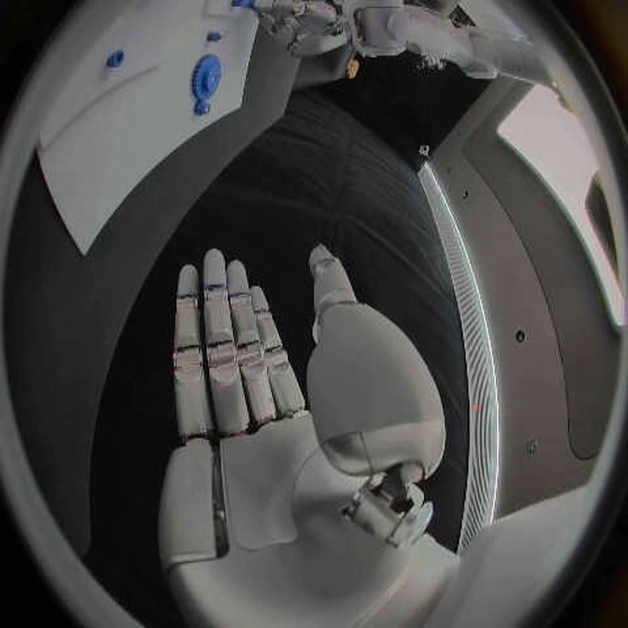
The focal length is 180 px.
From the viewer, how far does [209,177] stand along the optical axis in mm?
317

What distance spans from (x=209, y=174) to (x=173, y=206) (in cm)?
12.5

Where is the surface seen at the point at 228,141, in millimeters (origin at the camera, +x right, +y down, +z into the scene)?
(-190, -325, 316)

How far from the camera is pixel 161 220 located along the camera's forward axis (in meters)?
0.219

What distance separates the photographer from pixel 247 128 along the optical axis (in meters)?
0.370

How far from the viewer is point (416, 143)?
208.1 cm

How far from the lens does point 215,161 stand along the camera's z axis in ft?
1.004

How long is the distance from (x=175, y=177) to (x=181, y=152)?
0.114 feet

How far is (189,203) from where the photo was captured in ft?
0.923

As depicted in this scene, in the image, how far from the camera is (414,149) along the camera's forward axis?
2.150 metres

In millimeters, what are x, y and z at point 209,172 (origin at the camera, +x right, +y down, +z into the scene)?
(-219, -251, 307)

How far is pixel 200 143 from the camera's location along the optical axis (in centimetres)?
22.6
